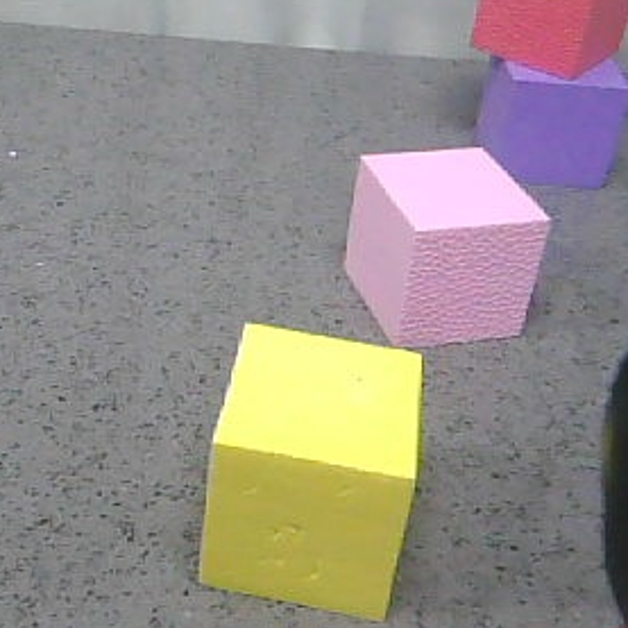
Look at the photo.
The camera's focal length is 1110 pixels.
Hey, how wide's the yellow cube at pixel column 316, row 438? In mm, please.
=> 59
